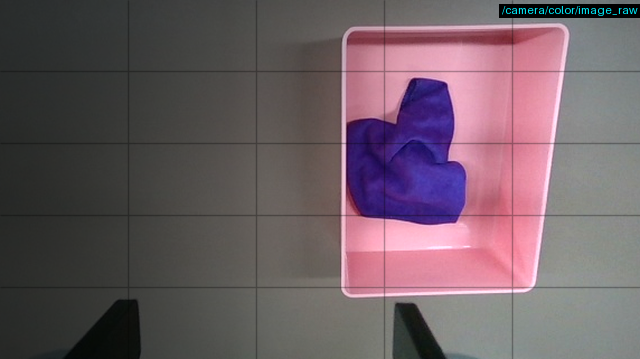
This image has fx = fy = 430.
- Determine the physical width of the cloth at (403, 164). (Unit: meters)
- Roughly 0.133 m
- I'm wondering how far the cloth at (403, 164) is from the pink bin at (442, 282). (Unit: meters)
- Roughly 0.158 m
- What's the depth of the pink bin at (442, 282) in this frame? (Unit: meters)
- Roughly 0.551 m
